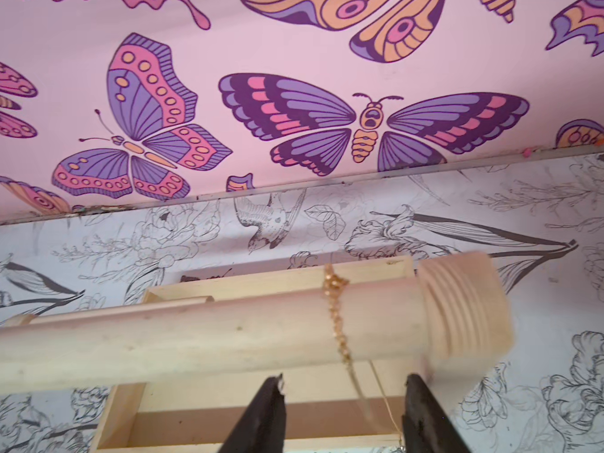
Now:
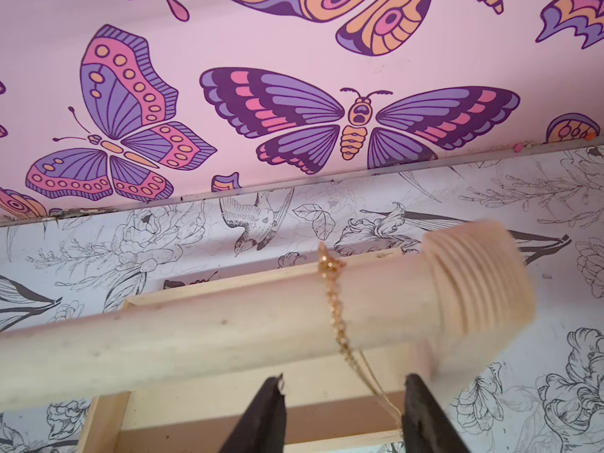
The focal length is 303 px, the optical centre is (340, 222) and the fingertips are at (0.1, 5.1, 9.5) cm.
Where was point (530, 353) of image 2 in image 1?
[535, 354]
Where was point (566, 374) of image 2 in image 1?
[570, 375]
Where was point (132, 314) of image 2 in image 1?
[160, 315]
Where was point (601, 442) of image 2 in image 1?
[603, 442]
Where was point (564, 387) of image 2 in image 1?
[568, 388]
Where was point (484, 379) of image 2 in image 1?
[489, 378]
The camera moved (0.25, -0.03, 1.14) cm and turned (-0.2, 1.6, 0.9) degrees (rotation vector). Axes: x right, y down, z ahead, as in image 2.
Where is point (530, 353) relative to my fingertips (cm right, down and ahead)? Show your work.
Same point in image 1: (535, 354)
Lens distortion: small
Corrected for the turn = (535, 354) rotated by (0.2, -1.6, -0.9) degrees = (525, 348)
Parallax in x = 525 − 530 = -5 px, too small to triangulate
Depth by eye ≈ 27.1 cm
Right of the camera ≈ 17.1 cm
Down from the camera ≈ 11.0 cm
Offset = (right, down, depth) − fingertips = (17.1, 11.0, 27.1) − (0.1, 5.1, 9.5) = (17.0, 5.9, 17.6) cm
Between the fingers? no
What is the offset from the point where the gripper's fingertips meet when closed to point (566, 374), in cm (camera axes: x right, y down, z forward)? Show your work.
Same point in image 1: (570, 375)
Lens distortion: small
Corrected for the turn = (570, 375) rotated by (0.2, -1.6, -0.9) degrees = (559, 367)
Parallax in x = 559 − 566 = -7 px, too small to triangulate
Depth by eye ≈ 25.8 cm
Right of the camera ≈ 19.4 cm
Down from the camera ≈ 12.2 cm
Offset = (right, down, depth) − fingertips = (19.4, 12.2, 25.8) − (0.1, 5.1, 9.5) = (19.3, 7.1, 16.3) cm
Between the fingers? no
